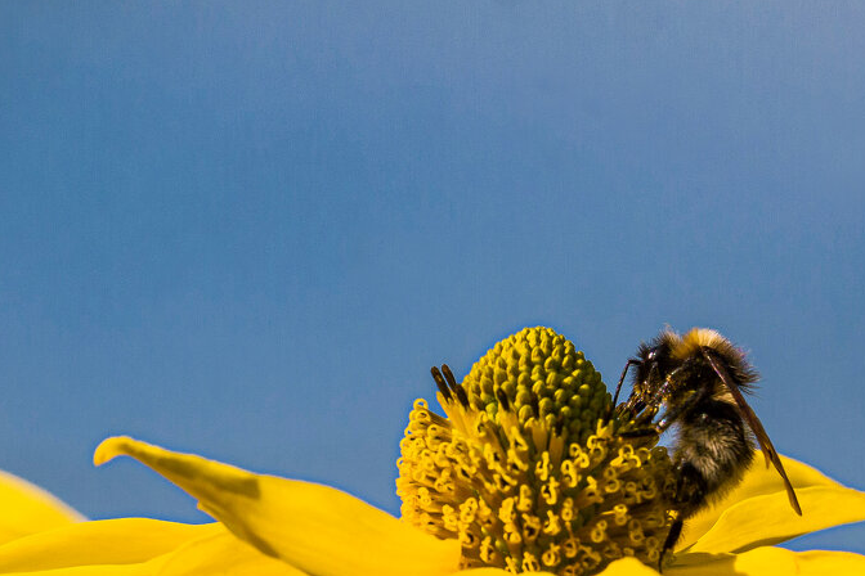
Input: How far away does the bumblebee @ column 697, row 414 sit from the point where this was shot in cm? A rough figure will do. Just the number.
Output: 14
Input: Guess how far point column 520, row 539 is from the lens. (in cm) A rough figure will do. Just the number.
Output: 13
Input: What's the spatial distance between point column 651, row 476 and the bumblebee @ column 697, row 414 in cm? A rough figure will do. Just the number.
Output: 1
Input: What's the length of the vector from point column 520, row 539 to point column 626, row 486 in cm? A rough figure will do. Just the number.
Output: 1
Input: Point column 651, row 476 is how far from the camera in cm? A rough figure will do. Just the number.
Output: 14
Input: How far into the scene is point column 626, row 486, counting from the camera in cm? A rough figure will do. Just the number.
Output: 13
